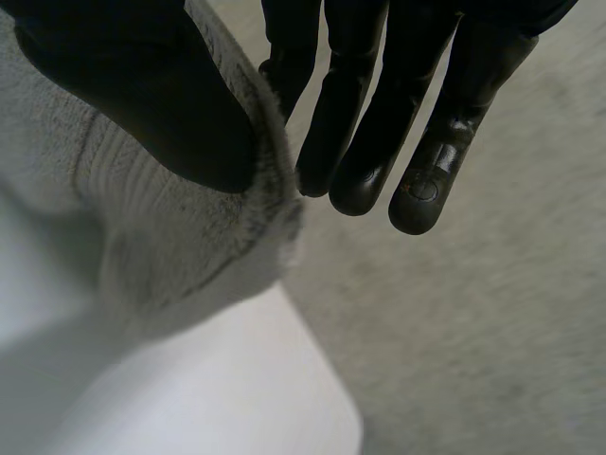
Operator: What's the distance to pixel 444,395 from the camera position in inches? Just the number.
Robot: 26.5
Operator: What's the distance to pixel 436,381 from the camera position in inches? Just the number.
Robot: 26.5
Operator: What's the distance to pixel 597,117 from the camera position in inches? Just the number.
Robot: 21.7
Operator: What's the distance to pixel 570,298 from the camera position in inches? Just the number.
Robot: 23.3
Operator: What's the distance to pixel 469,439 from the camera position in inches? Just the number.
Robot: 26.3
